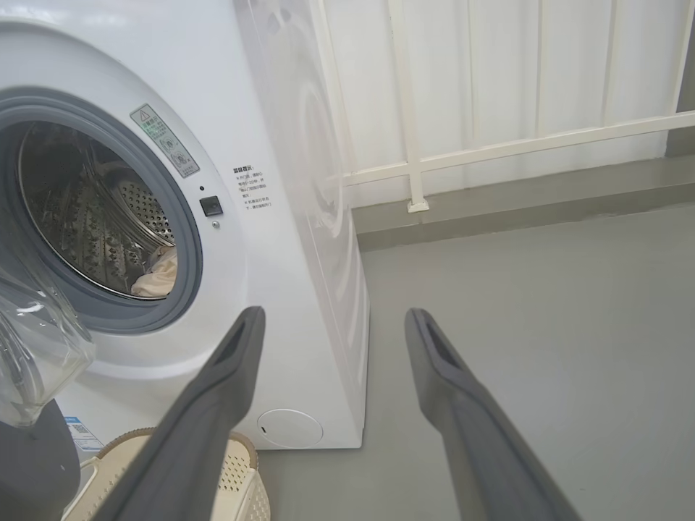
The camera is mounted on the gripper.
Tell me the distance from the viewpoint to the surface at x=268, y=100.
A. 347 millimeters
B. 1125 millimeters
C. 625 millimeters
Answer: A. 347 millimeters
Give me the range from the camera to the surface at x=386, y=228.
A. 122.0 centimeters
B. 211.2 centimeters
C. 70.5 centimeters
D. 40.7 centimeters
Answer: A. 122.0 centimeters
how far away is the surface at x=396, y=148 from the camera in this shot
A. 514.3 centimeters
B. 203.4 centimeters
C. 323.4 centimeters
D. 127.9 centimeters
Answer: D. 127.9 centimeters
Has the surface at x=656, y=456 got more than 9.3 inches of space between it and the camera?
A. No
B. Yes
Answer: B. Yes
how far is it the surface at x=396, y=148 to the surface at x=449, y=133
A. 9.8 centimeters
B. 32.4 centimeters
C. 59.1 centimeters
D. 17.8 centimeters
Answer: D. 17.8 centimeters
